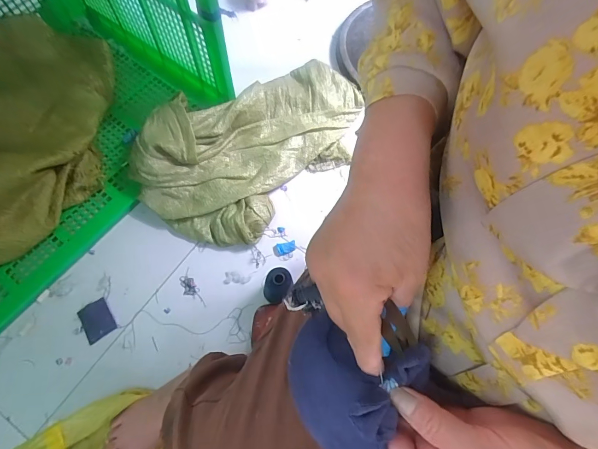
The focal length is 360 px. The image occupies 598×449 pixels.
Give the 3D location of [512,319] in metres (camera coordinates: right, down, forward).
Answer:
(0.130, 0.058, 0.221)

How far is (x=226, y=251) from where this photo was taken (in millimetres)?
827

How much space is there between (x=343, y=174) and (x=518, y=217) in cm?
73.4

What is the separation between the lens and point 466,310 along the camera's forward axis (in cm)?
25.4

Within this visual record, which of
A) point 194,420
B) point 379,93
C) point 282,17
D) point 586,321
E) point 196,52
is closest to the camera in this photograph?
point 586,321

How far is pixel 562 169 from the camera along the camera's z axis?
0.163m

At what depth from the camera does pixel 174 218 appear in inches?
32.55

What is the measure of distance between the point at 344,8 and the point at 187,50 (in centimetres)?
62.5

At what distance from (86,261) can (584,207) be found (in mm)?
884

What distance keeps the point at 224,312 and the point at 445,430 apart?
617mm

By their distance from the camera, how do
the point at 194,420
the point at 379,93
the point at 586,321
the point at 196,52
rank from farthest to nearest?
the point at 196,52 → the point at 194,420 → the point at 379,93 → the point at 586,321

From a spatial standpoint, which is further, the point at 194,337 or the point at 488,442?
the point at 194,337

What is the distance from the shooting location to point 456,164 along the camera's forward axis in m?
0.241

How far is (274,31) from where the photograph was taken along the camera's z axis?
117.3cm

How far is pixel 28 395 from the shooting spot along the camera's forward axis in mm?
711

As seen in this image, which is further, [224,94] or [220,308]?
[224,94]

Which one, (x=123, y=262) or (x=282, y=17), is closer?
(x=123, y=262)

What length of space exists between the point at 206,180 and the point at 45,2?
63.2 cm

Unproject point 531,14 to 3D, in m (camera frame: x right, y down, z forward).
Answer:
(0.102, -0.092, 0.159)

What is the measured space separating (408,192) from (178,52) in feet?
2.856

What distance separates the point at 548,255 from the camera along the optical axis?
171mm

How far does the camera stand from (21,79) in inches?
31.71

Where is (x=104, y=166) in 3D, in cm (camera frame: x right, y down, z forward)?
(-47.1, -14.0, 87.7)
